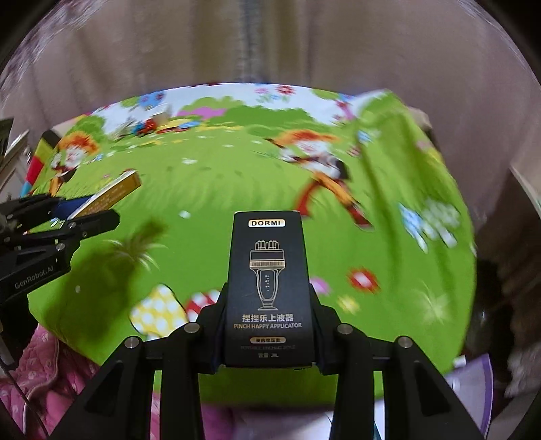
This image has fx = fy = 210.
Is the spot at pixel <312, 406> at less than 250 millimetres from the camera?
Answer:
yes
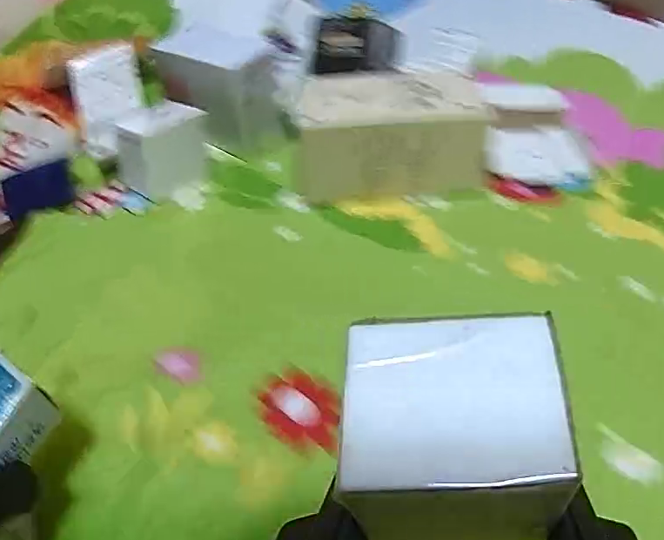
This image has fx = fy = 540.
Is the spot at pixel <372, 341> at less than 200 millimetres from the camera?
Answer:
yes
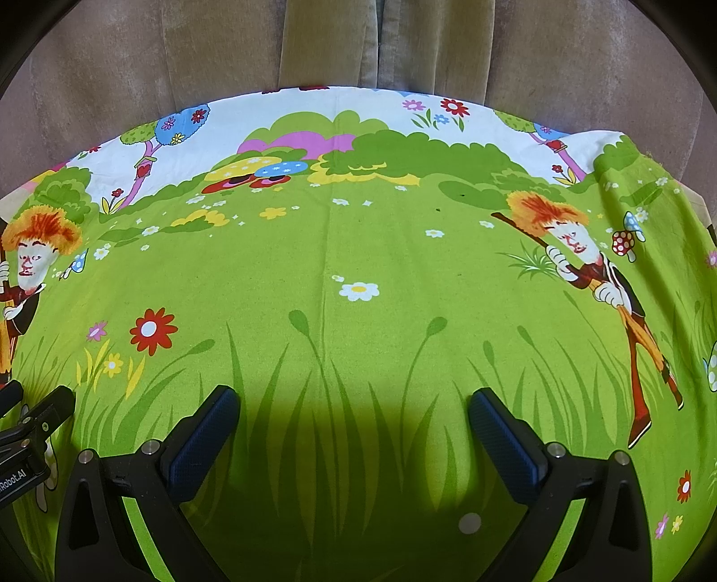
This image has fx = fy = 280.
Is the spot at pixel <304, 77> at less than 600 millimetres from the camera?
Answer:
yes
